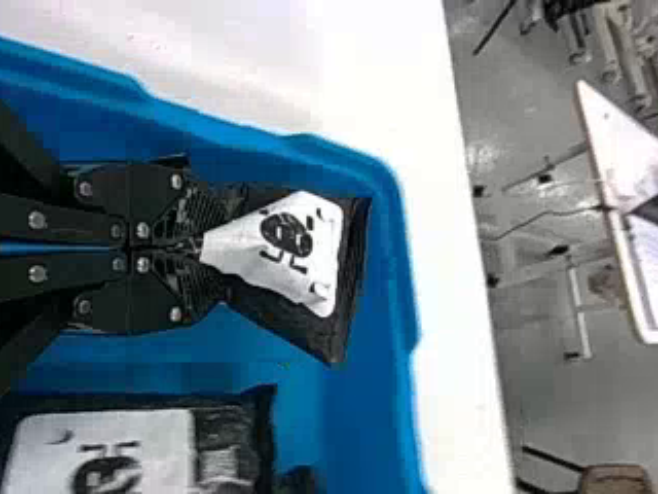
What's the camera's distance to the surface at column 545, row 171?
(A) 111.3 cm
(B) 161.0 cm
(A) 111.3 cm
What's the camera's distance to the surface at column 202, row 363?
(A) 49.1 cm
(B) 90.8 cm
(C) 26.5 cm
(C) 26.5 cm
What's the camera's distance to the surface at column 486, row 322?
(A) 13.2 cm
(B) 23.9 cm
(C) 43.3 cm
(C) 43.3 cm
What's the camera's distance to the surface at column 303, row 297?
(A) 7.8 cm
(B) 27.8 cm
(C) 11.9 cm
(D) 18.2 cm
(D) 18.2 cm
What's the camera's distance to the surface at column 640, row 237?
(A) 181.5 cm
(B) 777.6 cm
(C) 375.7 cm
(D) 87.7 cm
(D) 87.7 cm
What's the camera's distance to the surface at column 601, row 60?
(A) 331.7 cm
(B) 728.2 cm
(A) 331.7 cm
